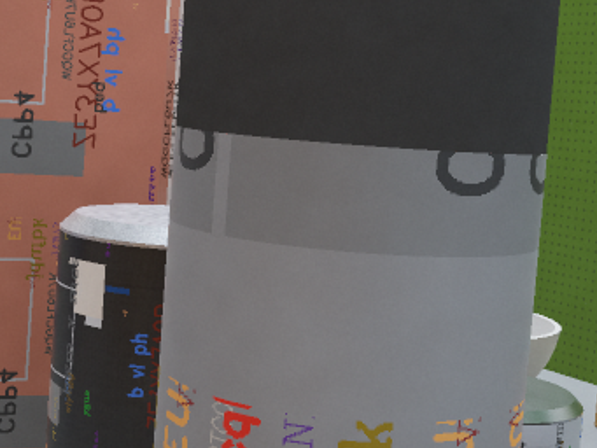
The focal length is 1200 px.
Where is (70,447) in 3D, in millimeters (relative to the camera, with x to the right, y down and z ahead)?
(-60, 58, 316)

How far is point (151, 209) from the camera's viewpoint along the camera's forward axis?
1.140 ft

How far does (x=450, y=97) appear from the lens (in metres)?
0.213

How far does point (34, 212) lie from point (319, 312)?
197 millimetres

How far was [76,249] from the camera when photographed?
0.313 meters

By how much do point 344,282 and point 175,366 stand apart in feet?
0.138

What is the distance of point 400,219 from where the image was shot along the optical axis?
8.41 inches

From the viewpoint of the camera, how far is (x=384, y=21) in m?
0.209

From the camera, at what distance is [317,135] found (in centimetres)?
21.3

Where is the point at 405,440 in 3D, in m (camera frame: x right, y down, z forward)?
(0.019, 0.039, 0.219)

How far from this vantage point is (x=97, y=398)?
31.0 centimetres

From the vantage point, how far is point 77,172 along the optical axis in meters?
0.393
